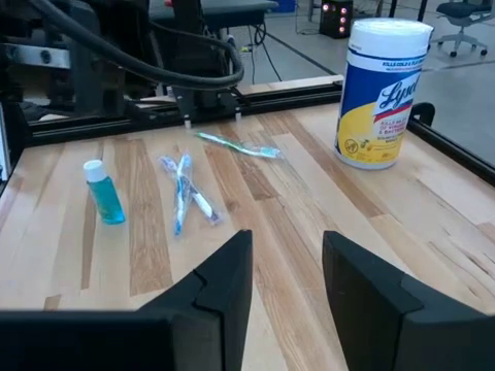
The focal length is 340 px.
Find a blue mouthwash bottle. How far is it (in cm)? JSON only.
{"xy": [98, 180], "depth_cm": 41.4}
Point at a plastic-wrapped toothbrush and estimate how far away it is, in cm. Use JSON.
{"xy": [268, 153], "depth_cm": 60.0}
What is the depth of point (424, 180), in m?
0.525
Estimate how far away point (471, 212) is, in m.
0.462
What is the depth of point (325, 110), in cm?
74.9
